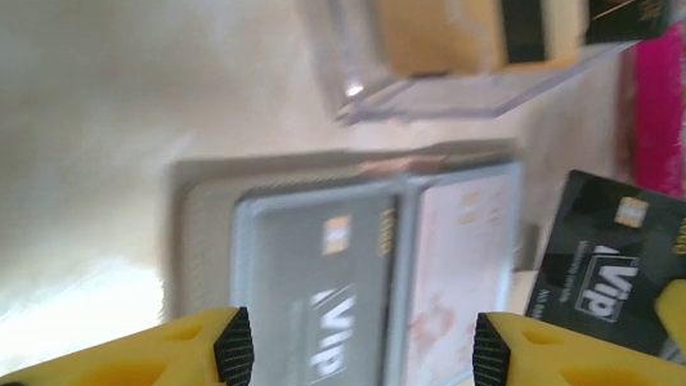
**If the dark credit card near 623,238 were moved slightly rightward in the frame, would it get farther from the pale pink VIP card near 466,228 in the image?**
yes

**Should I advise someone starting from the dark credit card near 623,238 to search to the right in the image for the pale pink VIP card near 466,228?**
no

